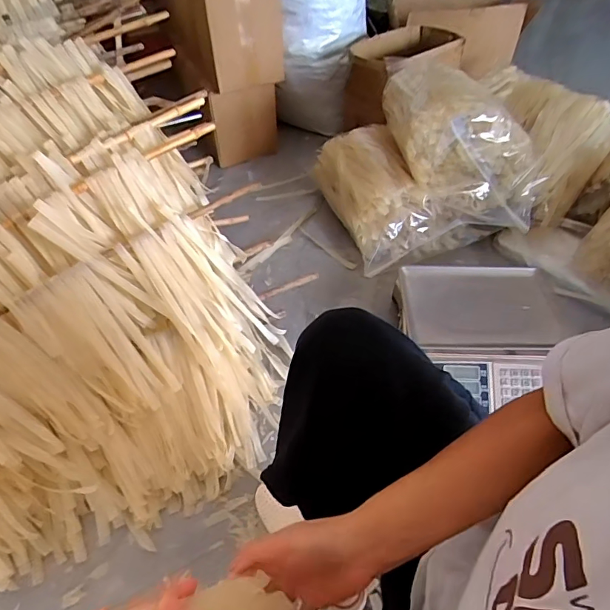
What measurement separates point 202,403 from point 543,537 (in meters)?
0.675

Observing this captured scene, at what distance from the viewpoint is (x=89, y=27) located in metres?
1.092

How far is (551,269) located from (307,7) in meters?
1.027

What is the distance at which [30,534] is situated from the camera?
2.395ft

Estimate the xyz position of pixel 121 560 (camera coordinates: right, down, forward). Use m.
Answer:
(-0.299, 0.417, 0.735)

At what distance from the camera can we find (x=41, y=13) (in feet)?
3.545

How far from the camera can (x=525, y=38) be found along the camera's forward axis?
163.9cm

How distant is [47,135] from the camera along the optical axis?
91.8 centimetres

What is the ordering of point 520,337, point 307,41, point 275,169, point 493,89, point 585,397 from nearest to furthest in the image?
point 585,397, point 520,337, point 493,89, point 307,41, point 275,169

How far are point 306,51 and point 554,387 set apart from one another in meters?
1.348

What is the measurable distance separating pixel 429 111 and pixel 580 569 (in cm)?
93.6

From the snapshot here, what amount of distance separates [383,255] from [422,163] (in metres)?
0.237

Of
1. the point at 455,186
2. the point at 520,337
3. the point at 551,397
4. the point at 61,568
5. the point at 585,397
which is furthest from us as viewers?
the point at 455,186

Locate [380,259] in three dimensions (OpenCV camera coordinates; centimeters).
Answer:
(19.1, -11.6, 114.5)

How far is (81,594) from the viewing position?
2.301 feet

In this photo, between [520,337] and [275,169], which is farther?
[275,169]

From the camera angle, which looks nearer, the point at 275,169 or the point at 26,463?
the point at 26,463

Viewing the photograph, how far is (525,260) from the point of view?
1.160 meters

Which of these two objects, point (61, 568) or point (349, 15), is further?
point (349, 15)

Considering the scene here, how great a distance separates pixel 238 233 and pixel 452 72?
27.33 inches

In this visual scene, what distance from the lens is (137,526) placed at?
0.758m

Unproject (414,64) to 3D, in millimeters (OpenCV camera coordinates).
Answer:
(274, -598, 1122)

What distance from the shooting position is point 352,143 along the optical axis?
1208mm
